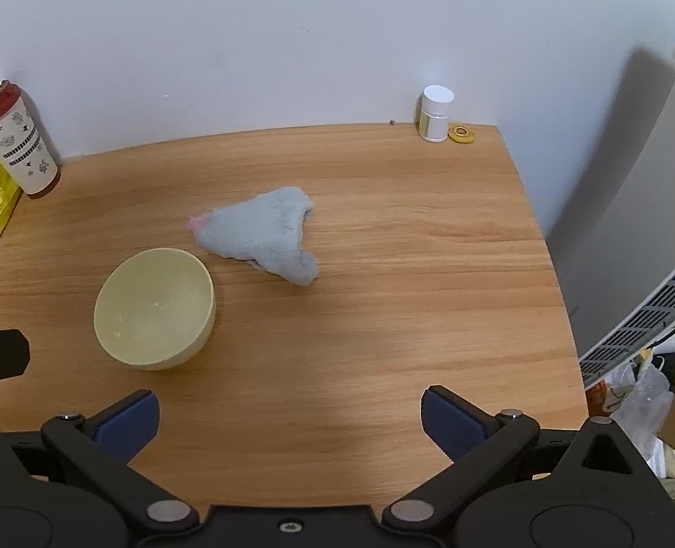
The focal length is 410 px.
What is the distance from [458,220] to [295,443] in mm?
317

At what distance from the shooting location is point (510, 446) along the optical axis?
78 mm

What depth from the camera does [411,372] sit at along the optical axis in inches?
15.65

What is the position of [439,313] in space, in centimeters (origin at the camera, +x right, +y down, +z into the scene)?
(10.8, 4.0, 43.1)

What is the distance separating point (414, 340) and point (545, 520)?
0.37 meters

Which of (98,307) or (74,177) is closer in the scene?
(98,307)

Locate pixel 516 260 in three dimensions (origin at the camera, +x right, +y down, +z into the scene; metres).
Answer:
(0.214, -0.018, 0.464)

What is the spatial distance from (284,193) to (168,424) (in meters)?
0.29

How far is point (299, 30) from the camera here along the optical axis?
44.1cm

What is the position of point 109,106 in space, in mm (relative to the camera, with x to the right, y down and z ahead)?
(-318, -248, 497)

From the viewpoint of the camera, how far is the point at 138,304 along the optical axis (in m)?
0.38

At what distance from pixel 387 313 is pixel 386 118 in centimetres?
30.1

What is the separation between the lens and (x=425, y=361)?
403 millimetres

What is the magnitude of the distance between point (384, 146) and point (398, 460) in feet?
1.31

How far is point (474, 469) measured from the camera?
0.227ft

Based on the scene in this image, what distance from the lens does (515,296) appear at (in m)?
0.44

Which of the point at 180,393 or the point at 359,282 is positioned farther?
the point at 359,282

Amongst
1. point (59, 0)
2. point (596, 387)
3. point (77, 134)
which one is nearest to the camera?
point (59, 0)

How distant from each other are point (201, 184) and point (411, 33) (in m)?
0.34

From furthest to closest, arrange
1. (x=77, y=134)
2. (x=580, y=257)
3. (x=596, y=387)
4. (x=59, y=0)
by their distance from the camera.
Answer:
(x=596, y=387), (x=580, y=257), (x=77, y=134), (x=59, y=0)

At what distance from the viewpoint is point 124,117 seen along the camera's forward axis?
519mm

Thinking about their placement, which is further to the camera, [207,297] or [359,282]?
[359,282]

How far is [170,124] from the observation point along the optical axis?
21.53 inches
